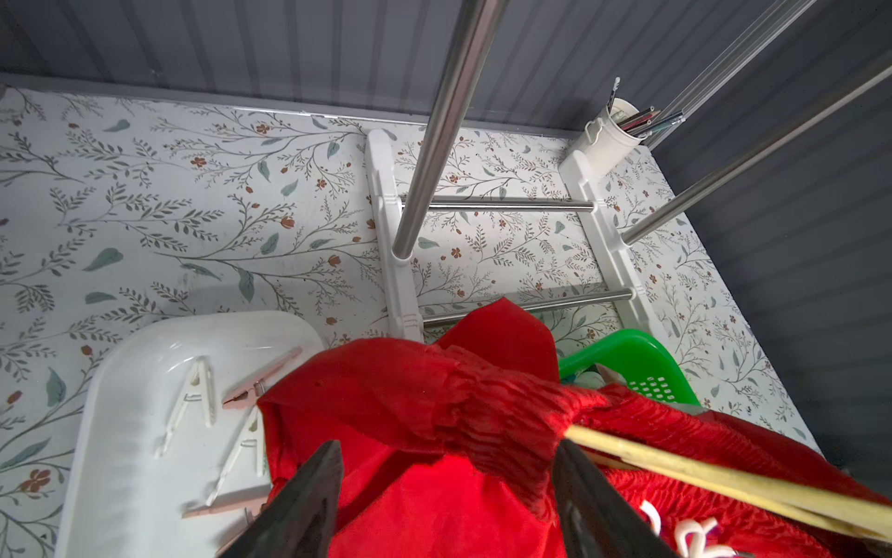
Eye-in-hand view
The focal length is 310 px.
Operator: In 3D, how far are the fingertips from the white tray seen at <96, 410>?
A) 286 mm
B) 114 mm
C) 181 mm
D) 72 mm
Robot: A) 286 mm
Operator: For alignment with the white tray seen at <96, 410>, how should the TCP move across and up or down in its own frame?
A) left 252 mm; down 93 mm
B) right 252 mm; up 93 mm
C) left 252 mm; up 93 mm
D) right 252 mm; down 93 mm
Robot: A) left 252 mm; down 93 mm
